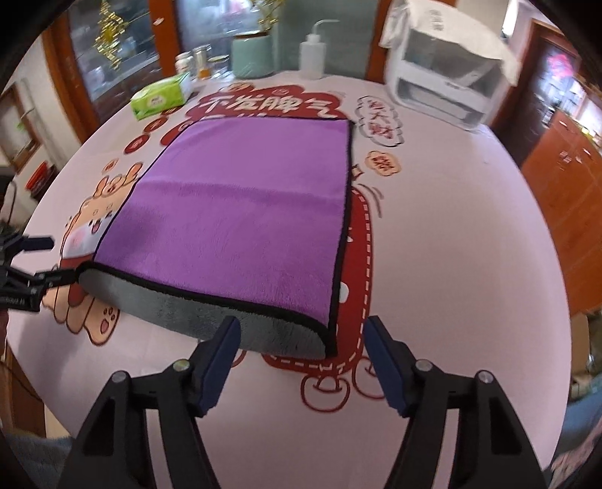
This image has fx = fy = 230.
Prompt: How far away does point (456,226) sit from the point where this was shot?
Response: 0.247 metres

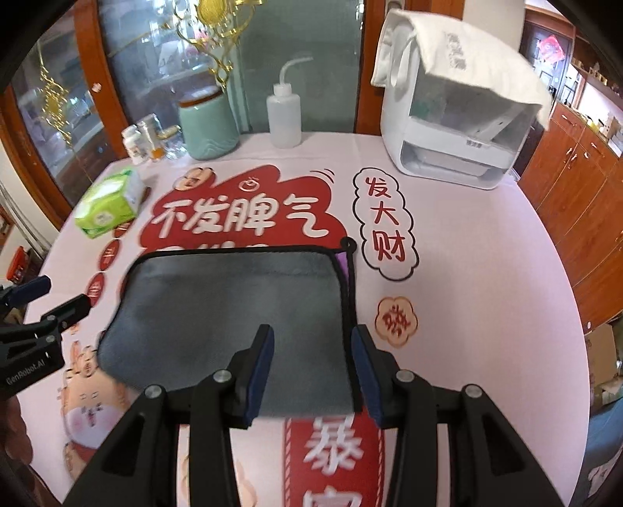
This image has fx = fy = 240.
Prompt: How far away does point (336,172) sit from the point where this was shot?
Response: 0.381 metres

